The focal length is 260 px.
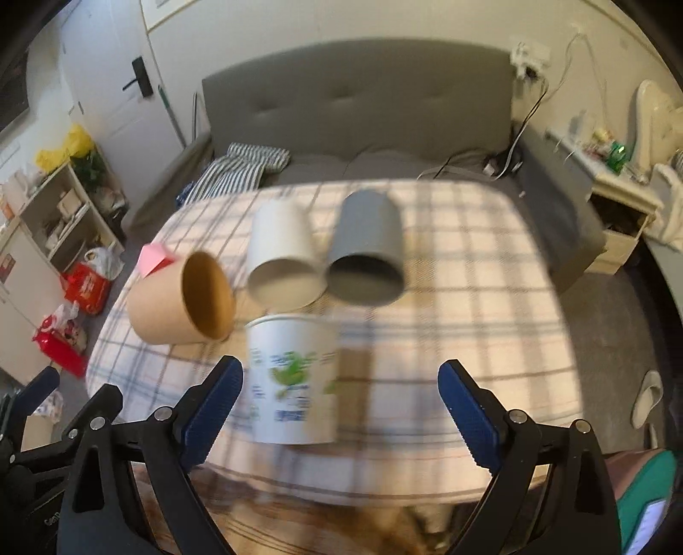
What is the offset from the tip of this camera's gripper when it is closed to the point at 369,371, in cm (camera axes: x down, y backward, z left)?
(3.0, -7.1, -2.1)

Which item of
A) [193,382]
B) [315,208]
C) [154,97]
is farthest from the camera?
[154,97]

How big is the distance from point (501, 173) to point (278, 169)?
0.754 metres

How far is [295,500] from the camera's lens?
0.142 metres

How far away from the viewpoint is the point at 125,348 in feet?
0.789

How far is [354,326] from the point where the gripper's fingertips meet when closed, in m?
0.099

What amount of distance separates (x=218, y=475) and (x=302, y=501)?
75 millimetres

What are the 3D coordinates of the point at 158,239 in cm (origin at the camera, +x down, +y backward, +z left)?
(-8.2, -37.0, 31.5)

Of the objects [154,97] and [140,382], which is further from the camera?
[154,97]

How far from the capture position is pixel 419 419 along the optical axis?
0.170 m

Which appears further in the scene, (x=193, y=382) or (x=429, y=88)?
(x=429, y=88)

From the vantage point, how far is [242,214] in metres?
0.365

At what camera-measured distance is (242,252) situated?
31.1cm

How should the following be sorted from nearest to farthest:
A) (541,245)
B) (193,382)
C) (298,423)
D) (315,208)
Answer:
(298,423) → (193,382) → (315,208) → (541,245)

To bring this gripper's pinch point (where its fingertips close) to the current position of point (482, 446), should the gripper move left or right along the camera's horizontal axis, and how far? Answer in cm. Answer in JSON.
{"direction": "right", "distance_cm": 4.4}

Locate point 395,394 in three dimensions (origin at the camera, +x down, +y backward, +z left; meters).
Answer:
(0.082, -0.185, -0.041)

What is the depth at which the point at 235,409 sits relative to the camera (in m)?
0.191

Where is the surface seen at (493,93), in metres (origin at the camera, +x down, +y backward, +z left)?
(-0.615, -0.558, -0.485)

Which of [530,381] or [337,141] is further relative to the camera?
[337,141]

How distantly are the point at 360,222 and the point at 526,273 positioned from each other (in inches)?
7.52

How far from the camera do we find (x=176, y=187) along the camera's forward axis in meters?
0.790

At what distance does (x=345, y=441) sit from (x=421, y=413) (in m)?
0.059

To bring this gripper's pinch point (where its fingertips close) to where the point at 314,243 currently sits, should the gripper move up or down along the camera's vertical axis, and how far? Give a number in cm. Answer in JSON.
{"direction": "up", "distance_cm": 7.5}

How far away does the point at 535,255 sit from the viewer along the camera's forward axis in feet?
0.811

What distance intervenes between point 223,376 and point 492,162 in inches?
36.66

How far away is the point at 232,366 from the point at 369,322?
14.5 centimetres

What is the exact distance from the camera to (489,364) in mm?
185
